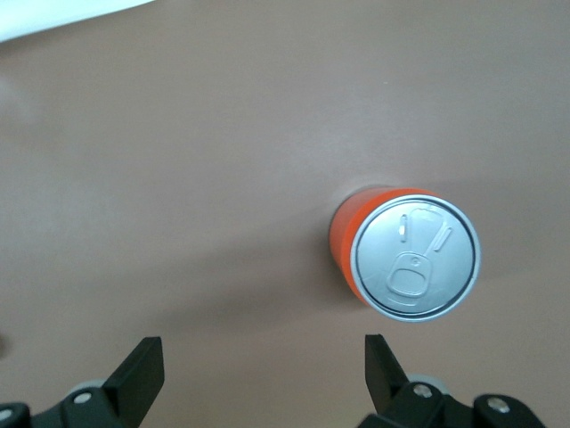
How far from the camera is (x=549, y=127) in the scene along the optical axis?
615mm

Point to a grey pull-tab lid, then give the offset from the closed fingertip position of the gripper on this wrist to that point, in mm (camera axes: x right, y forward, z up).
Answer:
[414,259], offset (174, 277, 4)

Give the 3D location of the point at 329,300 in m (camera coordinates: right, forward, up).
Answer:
(0.080, 0.658, -0.163)

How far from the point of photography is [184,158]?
643mm

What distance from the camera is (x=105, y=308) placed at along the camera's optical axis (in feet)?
2.209

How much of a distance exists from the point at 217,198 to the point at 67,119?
320 millimetres

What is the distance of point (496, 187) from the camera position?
2.059ft

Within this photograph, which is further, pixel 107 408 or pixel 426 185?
pixel 426 185

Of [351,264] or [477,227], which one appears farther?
[477,227]

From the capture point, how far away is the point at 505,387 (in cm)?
65.9

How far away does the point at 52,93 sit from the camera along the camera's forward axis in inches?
25.15

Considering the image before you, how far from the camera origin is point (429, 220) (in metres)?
0.437

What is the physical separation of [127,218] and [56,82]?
28.5 cm

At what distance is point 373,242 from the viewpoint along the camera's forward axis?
0.444 metres

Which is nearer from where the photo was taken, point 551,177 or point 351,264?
point 351,264

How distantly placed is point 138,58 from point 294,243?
44.7 cm

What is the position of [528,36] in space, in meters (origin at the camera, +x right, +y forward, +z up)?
(0.426, 0.603, 0.316)

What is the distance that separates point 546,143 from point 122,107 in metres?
0.779
